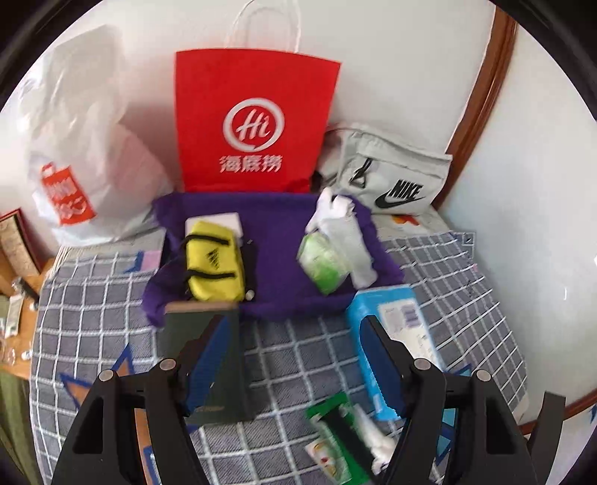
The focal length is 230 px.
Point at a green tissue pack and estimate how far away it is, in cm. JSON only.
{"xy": [321, 267], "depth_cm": 29.9}
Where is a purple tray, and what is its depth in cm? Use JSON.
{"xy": [276, 239], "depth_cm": 36.0}
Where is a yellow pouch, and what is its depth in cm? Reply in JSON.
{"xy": [212, 260], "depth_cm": 25.8}
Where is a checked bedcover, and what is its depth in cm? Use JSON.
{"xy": [466, 283], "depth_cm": 40.0}
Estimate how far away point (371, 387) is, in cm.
23.1
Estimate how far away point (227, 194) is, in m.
0.360
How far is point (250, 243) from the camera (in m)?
0.329
